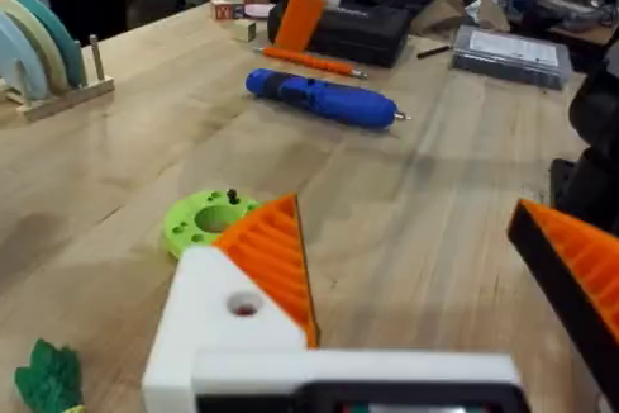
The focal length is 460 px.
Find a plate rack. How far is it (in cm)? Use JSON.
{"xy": [70, 100], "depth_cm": 57.1}
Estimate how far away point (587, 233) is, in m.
0.165
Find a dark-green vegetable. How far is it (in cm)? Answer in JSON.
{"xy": [50, 375], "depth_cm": 26.7}
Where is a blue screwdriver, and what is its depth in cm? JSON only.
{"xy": [320, 99], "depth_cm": 59.3}
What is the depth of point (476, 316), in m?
0.366
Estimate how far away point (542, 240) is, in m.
0.169
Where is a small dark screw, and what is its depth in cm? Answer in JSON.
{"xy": [233, 195], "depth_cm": 41.7}
